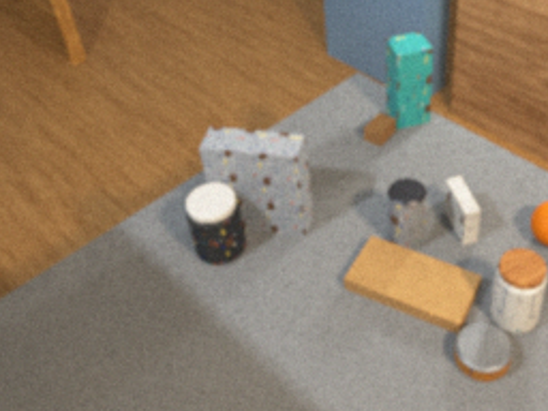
As the crow flies, the box at pixel (414, 283) to the can at pixel (482, 352) is 16.2 cm.
Measured from the camera, the can at pixel (482, 352) is 101.8 cm away.
The distance from the camera to the jar at pixel (215, 223) is 116.7 cm.
